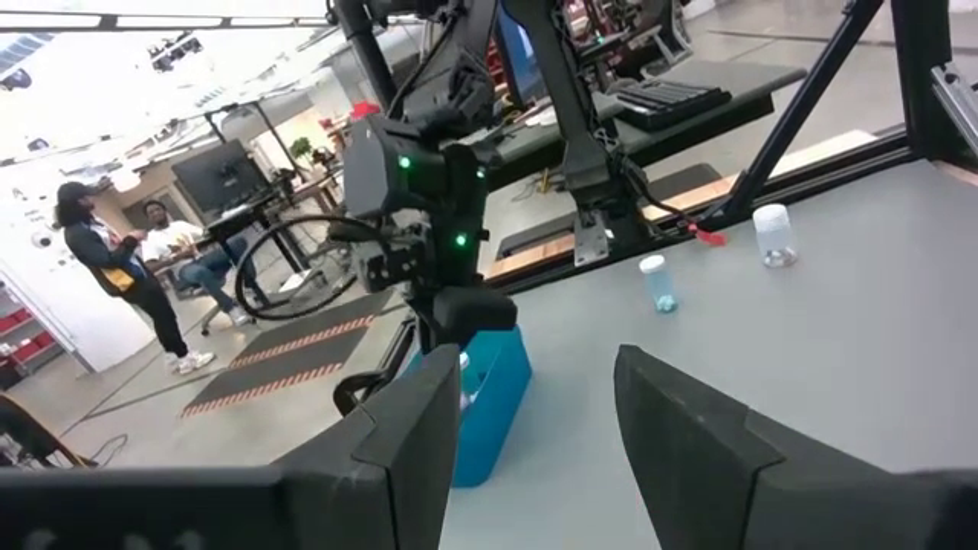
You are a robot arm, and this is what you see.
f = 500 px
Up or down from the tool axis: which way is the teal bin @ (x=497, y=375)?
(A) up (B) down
(B) down
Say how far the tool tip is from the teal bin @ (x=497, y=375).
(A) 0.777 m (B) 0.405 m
(B) 0.405 m
